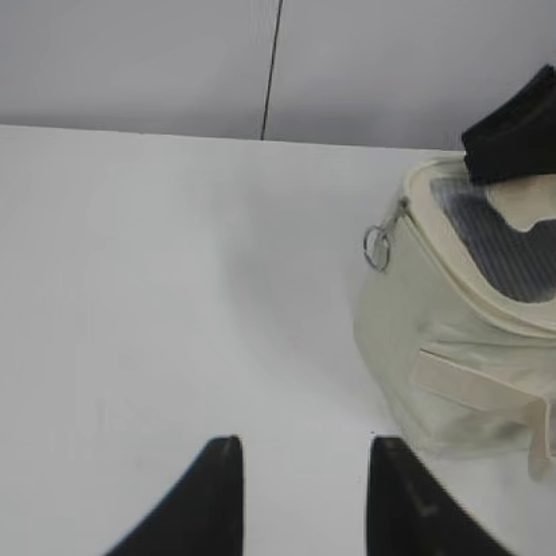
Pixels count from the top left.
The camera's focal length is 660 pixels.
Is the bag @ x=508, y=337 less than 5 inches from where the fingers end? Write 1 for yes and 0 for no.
0
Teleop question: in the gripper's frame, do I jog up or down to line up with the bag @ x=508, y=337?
down
